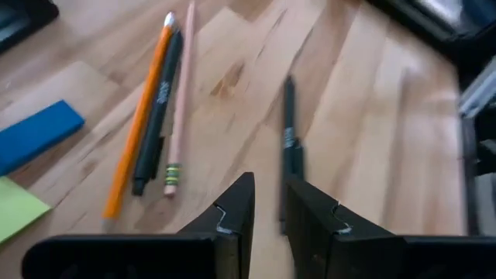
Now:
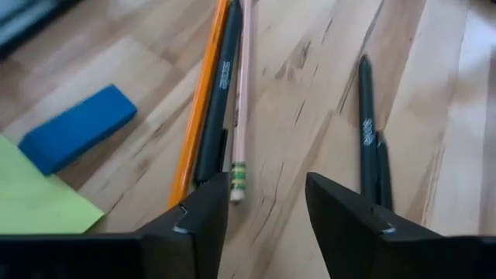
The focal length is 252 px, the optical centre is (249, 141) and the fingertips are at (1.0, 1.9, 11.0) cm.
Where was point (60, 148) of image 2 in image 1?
[11, 154]
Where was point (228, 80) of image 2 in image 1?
[166, 97]
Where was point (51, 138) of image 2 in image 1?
[4, 145]
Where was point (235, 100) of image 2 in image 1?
[172, 113]
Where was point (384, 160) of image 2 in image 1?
[300, 160]
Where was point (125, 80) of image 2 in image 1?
[75, 97]
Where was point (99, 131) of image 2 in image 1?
[49, 139]
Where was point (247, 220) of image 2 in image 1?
[179, 211]
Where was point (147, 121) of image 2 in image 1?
[94, 130]
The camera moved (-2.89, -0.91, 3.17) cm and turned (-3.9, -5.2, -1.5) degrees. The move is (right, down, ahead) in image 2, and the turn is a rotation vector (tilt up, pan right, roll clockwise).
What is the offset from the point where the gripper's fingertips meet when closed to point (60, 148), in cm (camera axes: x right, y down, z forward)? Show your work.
Match in image 1: (11, 154)
Lens distortion: small
With the camera's turn undone = (11, 154) rotated by (3.9, 5.2, 1.5) degrees = (51, 131)
Disparity in y = 131 − 148 = -17 px
Pixels from centre = 131 − 141 = -10 px
Depth = (focal length × move down − pixels from centre × move ahead) ÷ disparity = (252 × (-0.91) − (-10) × 3.17) ÷ (-17) = (-229.32 − (-31.7)) ÷ (-17) = -197.62 ÷ (-17) = 11.6 cm
Right of the camera ≈ -8.9 cm
Down from the camera ≈ 0.3 cm
From the fingertips = (right, down, depth) − fingertips = (-8.9, 0.3, 11.6) − (1.0, 1.9, 11.0) = (-9.9, -1.6, 0.6) cm
Between the fingers? no
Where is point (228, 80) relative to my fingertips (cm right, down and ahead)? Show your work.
Match in image 1: (166, 97)
Lens distortion: small
With the camera's turn undone = (166, 97) rotated by (3.9, 5.2, 1.5) degrees = (191, 79)
Disparity in x = 191 − 228 = -37 px
Pixels from centre = 191 − 249 = -58 px
Depth = (focal length × move right − pixels from centre × move ahead) ÷ disparity = (252 × (-2.89) − (-58) × 3.17) ÷ (-37) = (-728.28 − (-183.86)) ÷ (-37) = -544.42 ÷ (-37) = 14.7 cm
Right of the camera = (x − centre x) × depth ÷ focal length = (228 − 249) × 14.7 ÷ 252 = -1.2 cm
Down from the camera = (y − centre y) × depth ÷ focal length = (80 − 141) × 14.7 ÷ 252 = -3.6 cm
From the fingertips = (right, down, depth) − fingertips = (-1.2, -3.6, 14.7) − (1.0, 1.9, 11.0) = (-2.2, -5.5, 3.7) cm
Between the fingers? no
